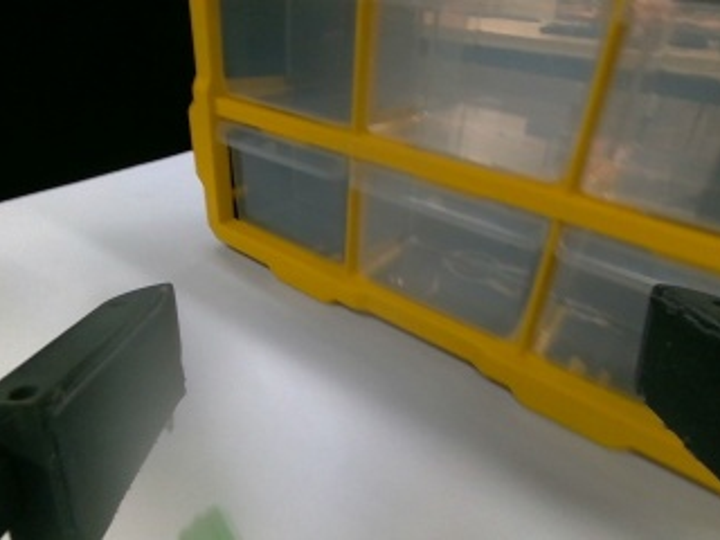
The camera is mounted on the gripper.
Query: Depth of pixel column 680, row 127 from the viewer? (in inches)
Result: approximately 7.4 in
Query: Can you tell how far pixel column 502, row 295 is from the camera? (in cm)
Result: approximately 26.8 cm
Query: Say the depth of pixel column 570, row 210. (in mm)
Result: approximately 217 mm
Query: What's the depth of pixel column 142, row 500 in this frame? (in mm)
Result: approximately 212 mm
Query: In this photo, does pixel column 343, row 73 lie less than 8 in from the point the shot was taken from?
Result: nope
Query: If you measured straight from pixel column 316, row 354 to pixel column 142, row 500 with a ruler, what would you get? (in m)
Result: approximately 0.120 m
